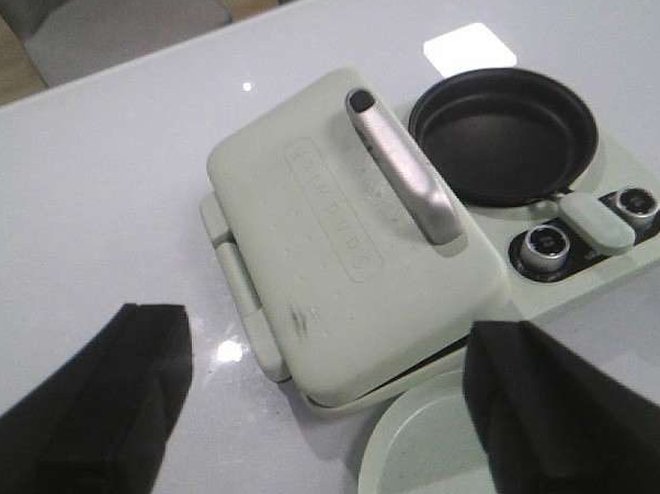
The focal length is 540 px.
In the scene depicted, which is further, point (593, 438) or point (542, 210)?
point (542, 210)

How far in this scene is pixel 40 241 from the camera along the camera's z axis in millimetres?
580

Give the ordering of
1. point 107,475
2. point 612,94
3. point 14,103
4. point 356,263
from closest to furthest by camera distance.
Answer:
point 107,475 → point 356,263 → point 612,94 → point 14,103

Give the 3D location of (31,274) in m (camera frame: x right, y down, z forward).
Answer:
(-0.306, 0.028, 0.557)

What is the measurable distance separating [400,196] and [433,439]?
0.187m

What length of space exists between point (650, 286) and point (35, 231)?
61.3cm

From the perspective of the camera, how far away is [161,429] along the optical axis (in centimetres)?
8.9

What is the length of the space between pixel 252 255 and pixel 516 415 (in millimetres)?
351

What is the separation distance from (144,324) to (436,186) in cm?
27.7

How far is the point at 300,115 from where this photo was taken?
46.3 centimetres

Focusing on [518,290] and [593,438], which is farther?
[518,290]

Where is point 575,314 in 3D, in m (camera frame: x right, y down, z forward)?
(0.211, 0.058, 0.468)

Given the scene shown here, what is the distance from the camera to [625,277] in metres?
0.426

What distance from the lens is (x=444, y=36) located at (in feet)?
2.308

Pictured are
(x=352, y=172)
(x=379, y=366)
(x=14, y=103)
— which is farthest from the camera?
(x=14, y=103)

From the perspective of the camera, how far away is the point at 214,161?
1.550 ft

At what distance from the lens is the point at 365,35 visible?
0.721 metres

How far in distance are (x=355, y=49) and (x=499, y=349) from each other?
67.2 cm

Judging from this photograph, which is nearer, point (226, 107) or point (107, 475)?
point (107, 475)

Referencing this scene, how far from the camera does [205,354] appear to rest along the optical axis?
485 millimetres

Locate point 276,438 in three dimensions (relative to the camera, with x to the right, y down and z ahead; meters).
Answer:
(-0.042, 0.152, 0.436)

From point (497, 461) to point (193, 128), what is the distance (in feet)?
2.053

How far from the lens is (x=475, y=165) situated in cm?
49.8
